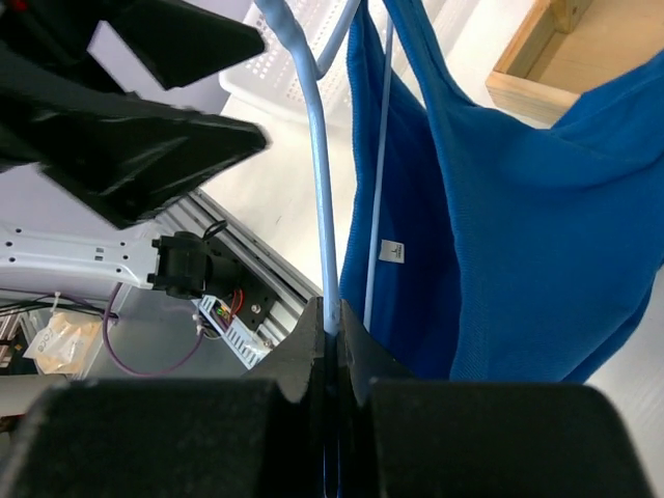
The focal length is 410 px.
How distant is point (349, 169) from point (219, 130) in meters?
0.403

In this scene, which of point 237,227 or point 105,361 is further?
point 105,361

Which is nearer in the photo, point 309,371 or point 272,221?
point 309,371

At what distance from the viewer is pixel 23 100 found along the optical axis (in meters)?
0.151

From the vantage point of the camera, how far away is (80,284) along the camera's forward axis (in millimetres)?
806

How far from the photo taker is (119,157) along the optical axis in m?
0.186

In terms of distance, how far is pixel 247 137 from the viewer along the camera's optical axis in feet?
0.634

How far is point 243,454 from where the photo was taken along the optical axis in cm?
3.0

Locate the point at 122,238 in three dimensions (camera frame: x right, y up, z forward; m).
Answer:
(-0.279, 0.020, 0.527)

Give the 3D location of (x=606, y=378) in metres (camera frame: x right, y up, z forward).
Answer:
(0.244, -0.113, 0.363)

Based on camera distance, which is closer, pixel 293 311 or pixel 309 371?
pixel 309 371

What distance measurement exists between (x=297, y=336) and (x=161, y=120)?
0.127 metres

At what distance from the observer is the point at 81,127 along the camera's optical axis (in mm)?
170

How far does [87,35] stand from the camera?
22.1 cm

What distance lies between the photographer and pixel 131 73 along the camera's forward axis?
2.267 feet

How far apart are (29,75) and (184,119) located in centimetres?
5.7

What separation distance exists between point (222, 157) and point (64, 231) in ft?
2.289

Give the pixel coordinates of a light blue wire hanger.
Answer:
(320, 208)
